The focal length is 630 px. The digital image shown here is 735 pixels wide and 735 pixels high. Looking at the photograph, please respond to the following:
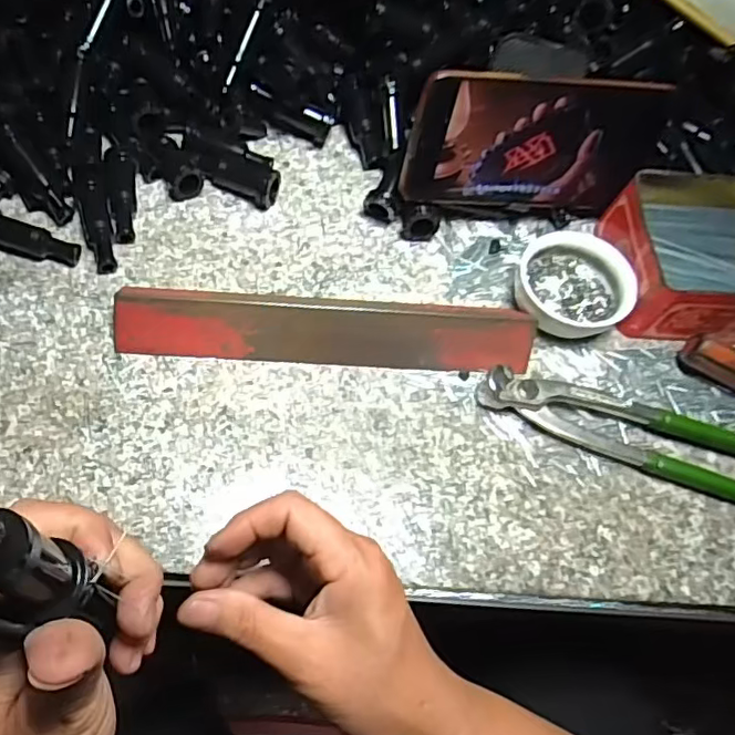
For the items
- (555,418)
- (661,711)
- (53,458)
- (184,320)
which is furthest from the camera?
(661,711)

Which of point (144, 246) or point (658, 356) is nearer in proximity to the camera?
point (144, 246)

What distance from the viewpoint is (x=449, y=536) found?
0.36 m

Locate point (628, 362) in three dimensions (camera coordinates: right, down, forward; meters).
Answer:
(0.163, 0.001, 0.457)

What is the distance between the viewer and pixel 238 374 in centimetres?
38.6

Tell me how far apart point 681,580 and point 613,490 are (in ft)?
0.20

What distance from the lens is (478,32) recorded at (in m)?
0.49

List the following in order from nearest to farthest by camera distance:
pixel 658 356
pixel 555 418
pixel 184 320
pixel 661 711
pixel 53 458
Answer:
pixel 53 458 < pixel 184 320 < pixel 555 418 < pixel 658 356 < pixel 661 711

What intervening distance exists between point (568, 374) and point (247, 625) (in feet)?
0.94

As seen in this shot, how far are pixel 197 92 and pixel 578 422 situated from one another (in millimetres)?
341

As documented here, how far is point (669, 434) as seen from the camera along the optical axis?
431mm

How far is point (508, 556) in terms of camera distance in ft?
1.20

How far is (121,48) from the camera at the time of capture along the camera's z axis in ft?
1.51

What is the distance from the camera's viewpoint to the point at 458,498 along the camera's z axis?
378 millimetres

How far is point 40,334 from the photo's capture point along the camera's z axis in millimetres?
369

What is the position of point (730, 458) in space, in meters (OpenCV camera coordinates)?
(0.216, 0.061, 0.435)

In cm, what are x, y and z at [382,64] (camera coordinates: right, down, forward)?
(0.3, -21.0, 48.6)

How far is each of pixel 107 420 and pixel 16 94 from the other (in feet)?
0.83

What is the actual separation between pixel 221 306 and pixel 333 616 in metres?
0.21

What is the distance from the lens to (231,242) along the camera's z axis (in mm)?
438

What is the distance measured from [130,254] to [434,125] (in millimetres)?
212

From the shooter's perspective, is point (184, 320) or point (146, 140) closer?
point (184, 320)

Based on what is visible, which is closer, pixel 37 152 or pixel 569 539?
pixel 569 539
